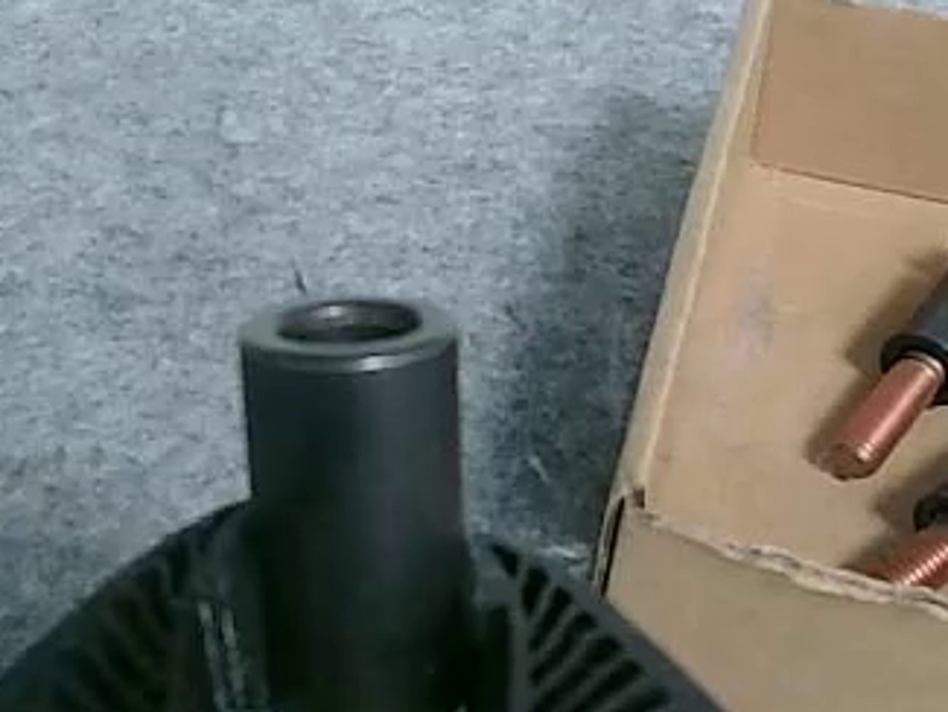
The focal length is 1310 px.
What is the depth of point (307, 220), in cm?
30.3
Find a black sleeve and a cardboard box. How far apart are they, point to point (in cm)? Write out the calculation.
Black sleeve: pixel (348, 480), depth ≈ 11.2 cm
Cardboard box: pixel (926, 666), depth ≈ 18.8 cm
Difference across the image ≈ 8.5 cm
Depth difference = 18.8 − 11.2 = 7.6 cm
Total distance = √(difference across the image² + depth difference²) = √(8.5² + 7.6²) = 11.4 cm
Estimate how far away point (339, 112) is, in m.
0.34
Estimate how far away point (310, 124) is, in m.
0.33
